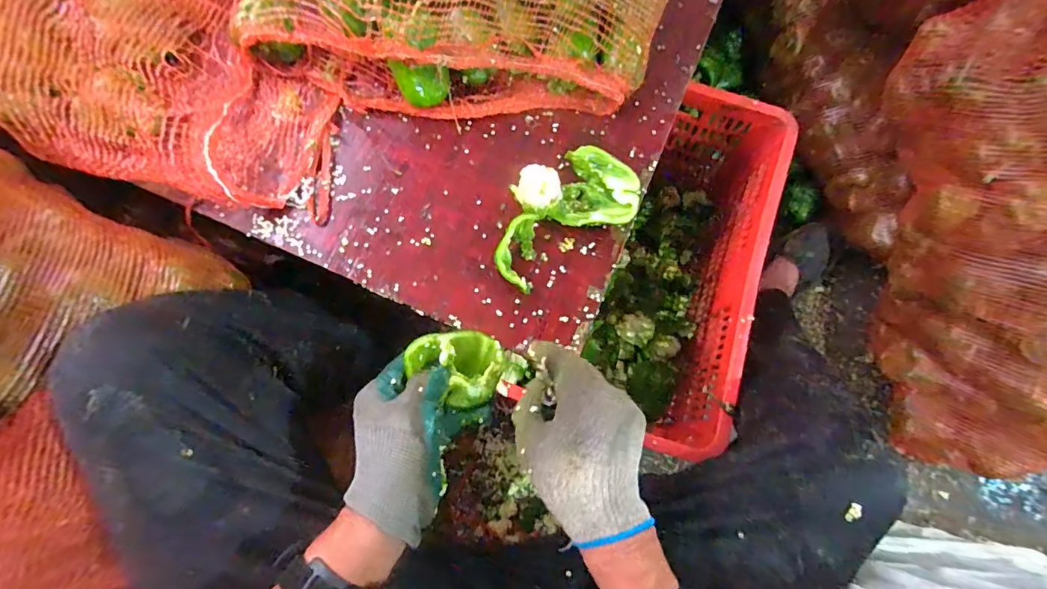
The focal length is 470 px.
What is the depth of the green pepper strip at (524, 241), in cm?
51.5
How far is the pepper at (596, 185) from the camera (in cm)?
53.8
